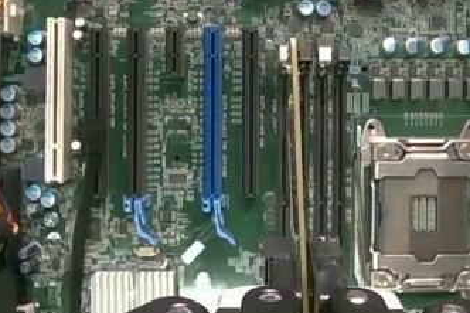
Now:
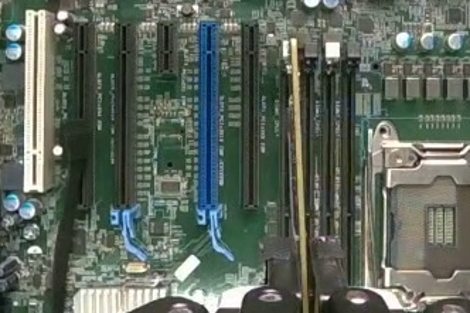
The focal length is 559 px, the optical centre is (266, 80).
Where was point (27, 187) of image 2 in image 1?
[48, 178]
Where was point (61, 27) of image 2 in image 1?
[78, 33]
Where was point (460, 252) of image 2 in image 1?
[442, 238]
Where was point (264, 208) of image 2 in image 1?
[262, 198]
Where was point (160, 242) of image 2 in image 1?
[168, 229]
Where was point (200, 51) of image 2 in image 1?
[204, 55]
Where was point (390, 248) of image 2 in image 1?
[377, 234]
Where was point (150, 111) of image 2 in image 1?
[159, 109]
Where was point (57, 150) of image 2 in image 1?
[75, 145]
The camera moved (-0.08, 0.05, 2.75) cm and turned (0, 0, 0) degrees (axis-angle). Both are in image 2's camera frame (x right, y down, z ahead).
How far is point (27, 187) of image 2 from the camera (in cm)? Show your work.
In image 1: (48, 178)
Lens distortion: small
With the camera's turn undone = (48, 178) rotated by (0, 0, 0) degrees = (48, 178)
Parallax in x = 48 - 27 = 21 px
Pixels from centre = 48 - 266 = -218 px
Depth = (focal length * move right - pixels from centre * move ahead) / parallax = (559 * (-0.08) - (-218) * 2.75) / 21 = (-44.72 - (-599.5)) / 21 = 554.78 / 21 = 26.4 cm
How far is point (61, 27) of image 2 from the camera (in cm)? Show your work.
In image 1: (78, 33)
Lens distortion: small
With the camera's turn undone = (78, 33) rotated by (0, 0, 0) degrees = (78, 33)
Parallax in x = 78 - 61 = 17 px
Pixels from centre = 78 - 266 = -188 px
Depth = (focal length * move right - pixels from centre * move ahead) / parallax = (559 * (-0.08) - (-188) * 2.75) / 17 = (-44.72 - (-517)) / 17 = 472.28 / 17 = 27.8 cm
